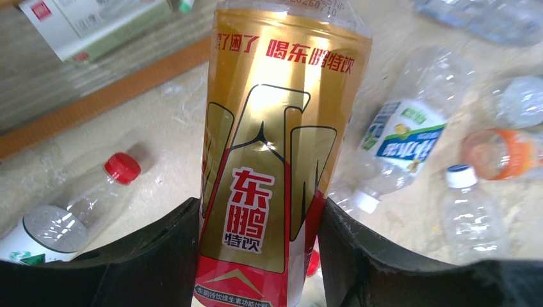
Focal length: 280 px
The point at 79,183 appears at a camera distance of 30.9 centimeters.
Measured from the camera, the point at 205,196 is 11.3 centimeters away.
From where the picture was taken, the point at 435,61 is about 29.2 centimeters away.
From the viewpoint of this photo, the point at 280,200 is 10.7 centimeters away.
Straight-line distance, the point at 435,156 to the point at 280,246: 33.9 centimeters.
